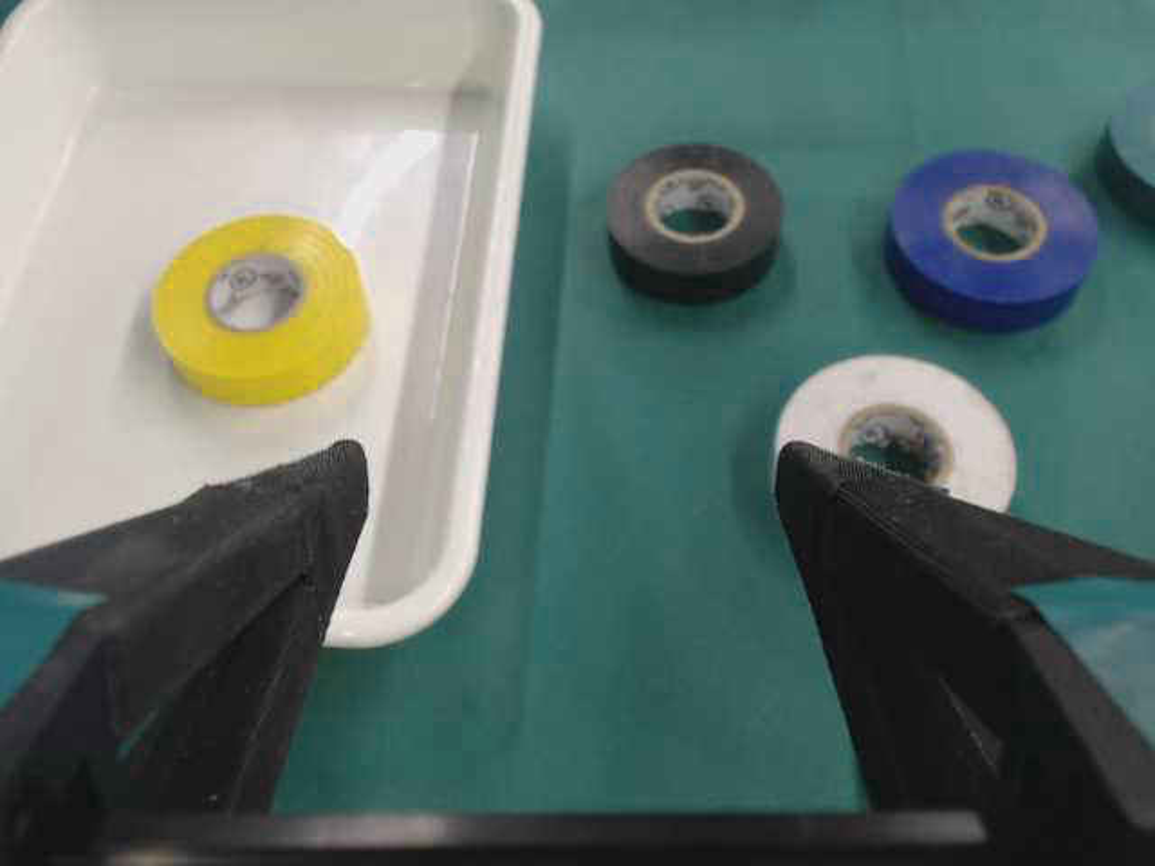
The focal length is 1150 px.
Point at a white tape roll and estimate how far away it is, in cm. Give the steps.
Pixel: (899, 414)
Edge pixels: (785, 405), (1012, 444)
Span in the image = sqrt((1012 - 785)^2 + (444 - 405)^2) = 230 px
True span ≈ 7.4 cm
Depth = focal length * true span / span in the image = 1150 * 7.4 / 230 = 37.0 cm
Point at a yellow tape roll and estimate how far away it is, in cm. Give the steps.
Pixel: (258, 307)
Edge pixels: (161, 344), (360, 278)
Span in the image = sqrt((360 - 161)^2 + (344 - 278)^2) = 210 px
True span ≈ 7.3 cm
Depth = focal length * true span / span in the image = 1150 * 7.3 / 210 = 40.0 cm
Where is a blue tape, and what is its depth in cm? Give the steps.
Pixel: (997, 293)
Edge pixels: (889, 221), (1093, 262)
Span in the image = sqrt((1093 - 889)^2 + (262 - 221)^2) = 208 px
True span ≈ 7.3 cm
Depth = focal length * true span / span in the image = 1150 * 7.3 / 208 = 40.4 cm
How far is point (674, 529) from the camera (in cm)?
38.3
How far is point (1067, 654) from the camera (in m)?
0.091
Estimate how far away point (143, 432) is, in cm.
41.1
